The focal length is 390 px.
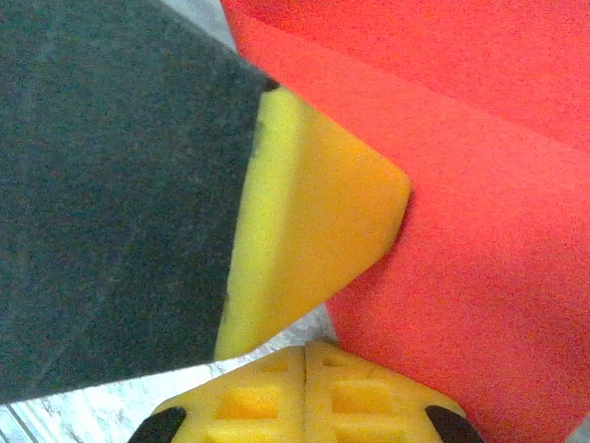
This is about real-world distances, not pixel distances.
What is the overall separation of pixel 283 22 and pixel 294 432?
0.079 metres

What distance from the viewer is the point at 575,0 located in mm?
57

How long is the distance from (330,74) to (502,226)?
0.146 ft

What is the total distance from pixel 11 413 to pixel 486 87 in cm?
27.7

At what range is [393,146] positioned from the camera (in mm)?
74

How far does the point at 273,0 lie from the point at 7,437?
277 millimetres

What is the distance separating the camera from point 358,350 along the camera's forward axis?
86mm

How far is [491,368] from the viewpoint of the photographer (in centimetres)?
7.0

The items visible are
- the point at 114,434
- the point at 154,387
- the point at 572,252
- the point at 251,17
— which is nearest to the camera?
the point at 572,252

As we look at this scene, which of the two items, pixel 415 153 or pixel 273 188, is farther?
pixel 415 153

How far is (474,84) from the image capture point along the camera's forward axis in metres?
0.066

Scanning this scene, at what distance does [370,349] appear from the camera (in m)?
0.084

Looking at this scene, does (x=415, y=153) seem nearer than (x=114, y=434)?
Yes

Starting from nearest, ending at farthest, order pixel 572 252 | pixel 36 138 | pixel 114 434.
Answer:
pixel 36 138, pixel 572 252, pixel 114 434

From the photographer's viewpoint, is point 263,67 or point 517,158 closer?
point 517,158

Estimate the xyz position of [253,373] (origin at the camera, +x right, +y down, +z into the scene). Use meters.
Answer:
(-0.008, 0.030, 0.076)

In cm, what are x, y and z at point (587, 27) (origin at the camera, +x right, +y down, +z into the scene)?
(4.4, -2.9, 5.6)

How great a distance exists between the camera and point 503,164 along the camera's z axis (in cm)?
6.4

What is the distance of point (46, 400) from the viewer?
19.0 cm

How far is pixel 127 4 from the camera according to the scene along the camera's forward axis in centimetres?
3.6

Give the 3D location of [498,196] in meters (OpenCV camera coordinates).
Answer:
(0.035, -0.004, 0.065)

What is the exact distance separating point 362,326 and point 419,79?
5.2cm
